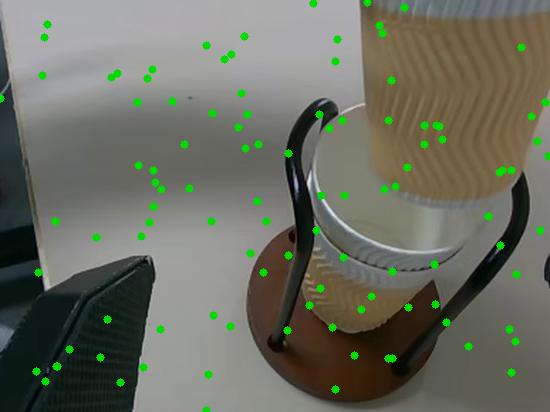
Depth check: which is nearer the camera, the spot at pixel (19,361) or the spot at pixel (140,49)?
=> the spot at pixel (19,361)
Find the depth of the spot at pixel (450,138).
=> 16.2cm
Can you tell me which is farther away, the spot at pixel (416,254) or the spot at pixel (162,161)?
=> the spot at pixel (162,161)
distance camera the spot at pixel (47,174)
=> 33.9cm
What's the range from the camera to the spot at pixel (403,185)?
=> 18.2cm
